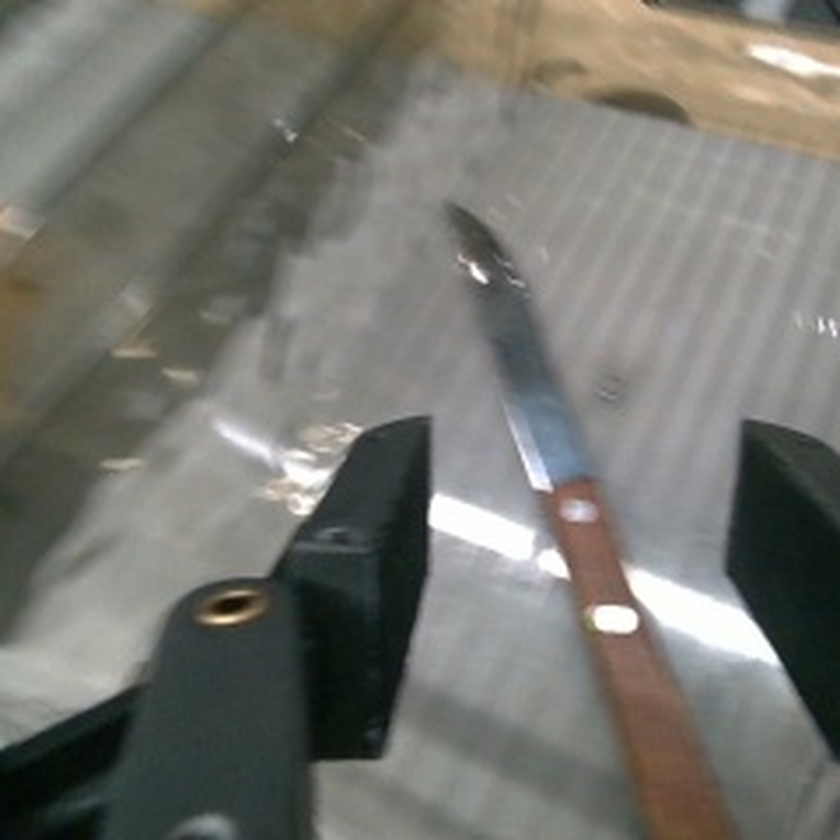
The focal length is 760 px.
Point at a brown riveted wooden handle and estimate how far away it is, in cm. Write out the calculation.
Pixel: (673, 778)
Endpoints: (600, 676), (663, 655)
Apparent size = sqrt((663 - 600)^2 + (676 - 655)^2) = 66 px
True size ≈ 1.5 cm
Distance = focal length * true size / apparent size = 760 * 1.5 / 66 = 17.3 cm
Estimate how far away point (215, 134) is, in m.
0.20
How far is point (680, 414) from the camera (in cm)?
20.7
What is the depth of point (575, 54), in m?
0.27
